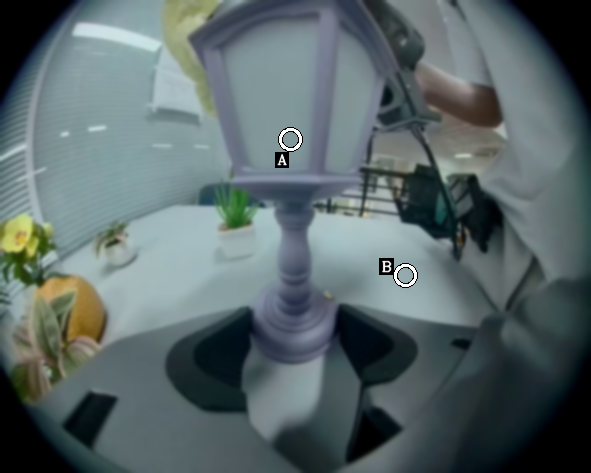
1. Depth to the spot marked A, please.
3.6 cm
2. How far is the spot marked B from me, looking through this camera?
15.7 cm
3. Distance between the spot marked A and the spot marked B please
21.1 cm
